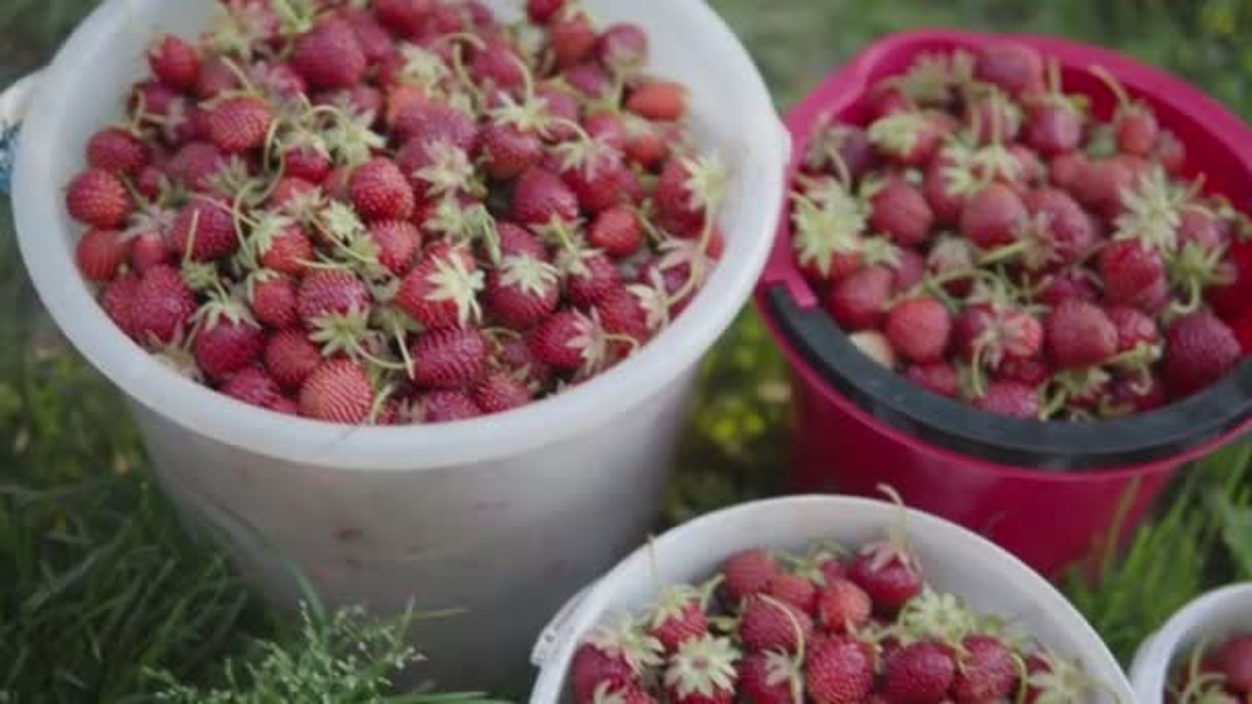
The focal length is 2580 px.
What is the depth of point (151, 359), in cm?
80.1
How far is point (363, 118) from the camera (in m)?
0.85
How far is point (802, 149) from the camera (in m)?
0.95
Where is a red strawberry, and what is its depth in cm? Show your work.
Location: (443, 289)
Opposite edges: (414, 320), (470, 254)
Span in the image = sqrt((470 - 414)^2 + (320 - 254)^2) = 87 px
Actual span: about 2.7 cm
Depth = focal length * actual span / span in the image = 2580 * 2.7 / 87 = 80.1 cm
